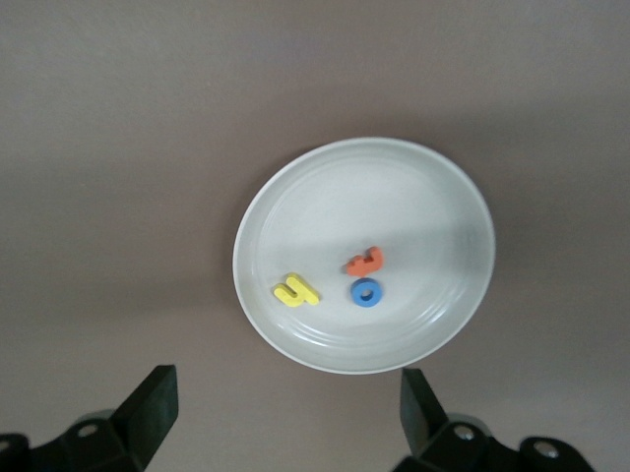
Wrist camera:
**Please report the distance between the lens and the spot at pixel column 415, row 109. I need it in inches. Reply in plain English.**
About 10.7 inches from the camera.

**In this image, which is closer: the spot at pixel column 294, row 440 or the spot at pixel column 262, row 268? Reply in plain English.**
The spot at pixel column 262, row 268 is in front.

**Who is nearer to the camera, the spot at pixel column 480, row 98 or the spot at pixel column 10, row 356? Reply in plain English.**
The spot at pixel column 480, row 98, I think.

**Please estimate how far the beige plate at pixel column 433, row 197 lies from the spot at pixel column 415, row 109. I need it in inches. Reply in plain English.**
2.6 inches or so.

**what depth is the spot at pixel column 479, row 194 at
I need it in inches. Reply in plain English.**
That's 11.6 inches.

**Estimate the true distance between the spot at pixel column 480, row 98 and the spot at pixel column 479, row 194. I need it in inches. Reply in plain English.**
I'd say 2.8 inches.

